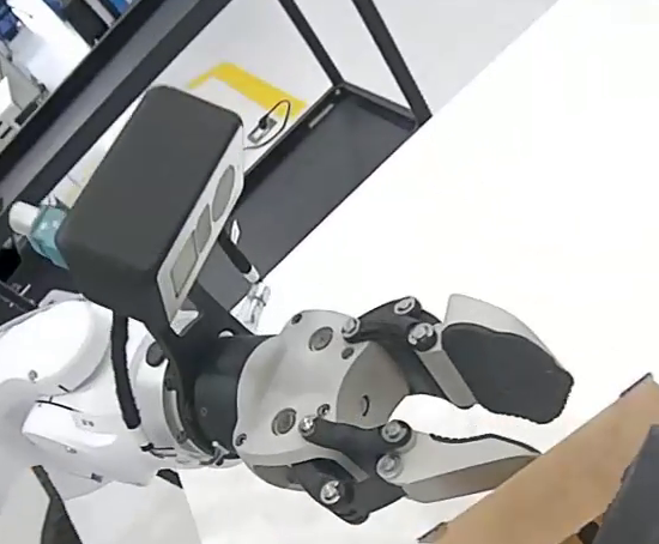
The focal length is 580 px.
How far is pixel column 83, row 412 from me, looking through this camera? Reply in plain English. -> From the look of it, pixel column 83, row 412 is 29.6 cm from the camera.
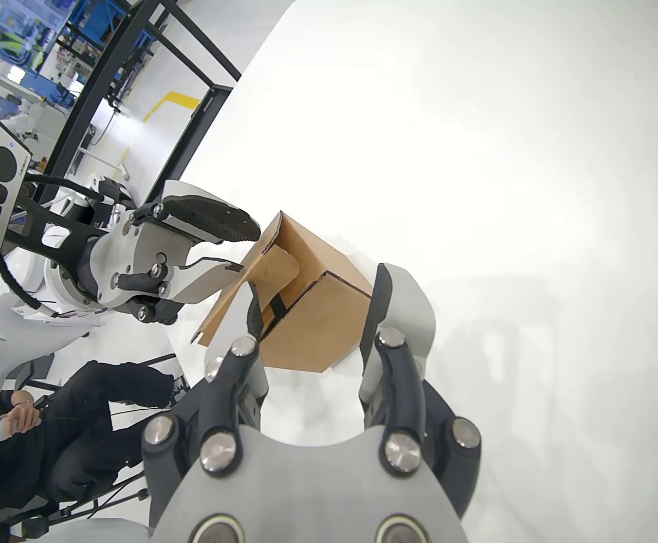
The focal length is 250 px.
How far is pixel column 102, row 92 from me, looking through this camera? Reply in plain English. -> From the look of it, pixel column 102, row 92 is 54.9 cm from the camera.
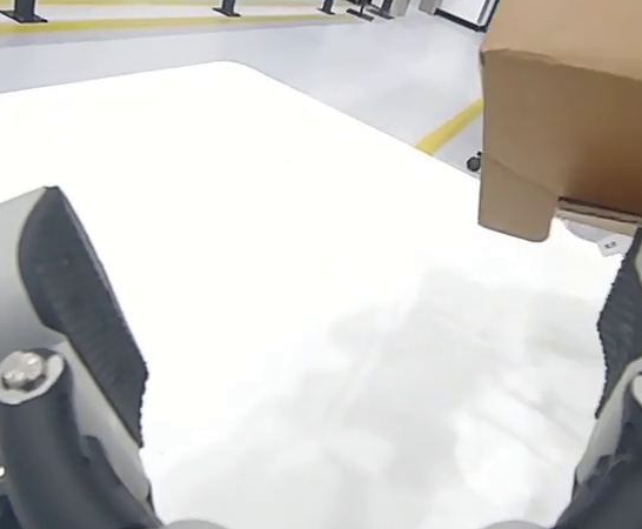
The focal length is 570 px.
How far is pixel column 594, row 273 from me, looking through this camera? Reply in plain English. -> From the look of it, pixel column 594, row 273 is 58.3 cm from the camera.
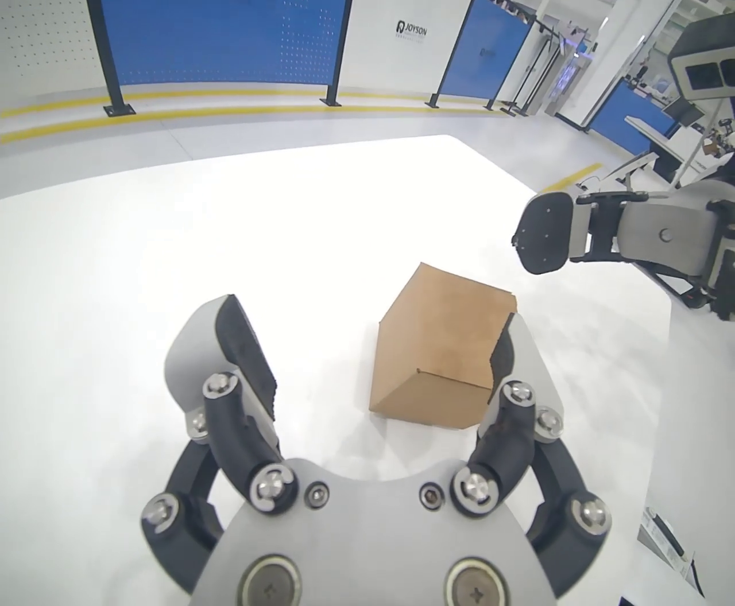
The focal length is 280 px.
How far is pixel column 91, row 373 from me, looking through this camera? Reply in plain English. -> From the look of it, pixel column 91, row 373 is 17.3 cm from the camera.
